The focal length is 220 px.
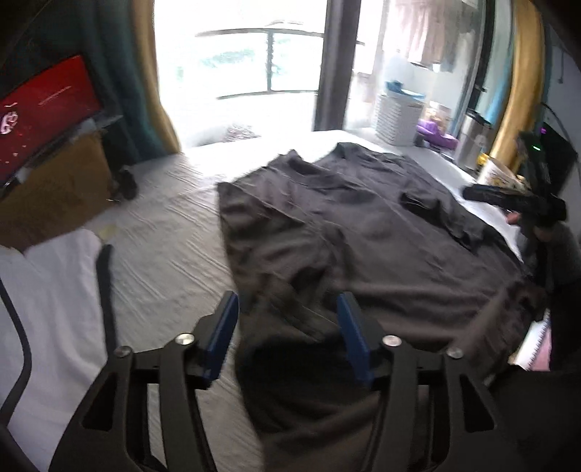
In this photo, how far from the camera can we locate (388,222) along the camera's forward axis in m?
0.296

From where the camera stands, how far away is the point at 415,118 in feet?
1.431

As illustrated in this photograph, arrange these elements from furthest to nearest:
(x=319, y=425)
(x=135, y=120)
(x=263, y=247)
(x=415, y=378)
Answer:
(x=135, y=120) → (x=263, y=247) → (x=319, y=425) → (x=415, y=378)

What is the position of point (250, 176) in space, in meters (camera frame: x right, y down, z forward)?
(-0.061, -0.103, 0.346)

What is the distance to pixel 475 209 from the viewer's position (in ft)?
1.130

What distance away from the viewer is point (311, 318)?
0.630 ft

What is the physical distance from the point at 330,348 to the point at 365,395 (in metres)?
0.053

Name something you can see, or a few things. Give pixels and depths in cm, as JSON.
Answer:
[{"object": "shirt", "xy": [362, 236], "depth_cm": 27.4}]

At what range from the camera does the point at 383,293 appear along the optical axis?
221 millimetres

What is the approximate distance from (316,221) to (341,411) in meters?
0.220

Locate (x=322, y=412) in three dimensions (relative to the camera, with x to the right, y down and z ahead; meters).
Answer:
(0.026, 0.134, 0.135)

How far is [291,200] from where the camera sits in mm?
311

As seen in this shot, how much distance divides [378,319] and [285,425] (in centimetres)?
13.4

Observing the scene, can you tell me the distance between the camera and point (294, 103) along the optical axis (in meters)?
1.705

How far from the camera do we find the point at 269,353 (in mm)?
167

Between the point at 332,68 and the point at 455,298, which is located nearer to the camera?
the point at 455,298

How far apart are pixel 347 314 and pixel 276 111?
1.987 m
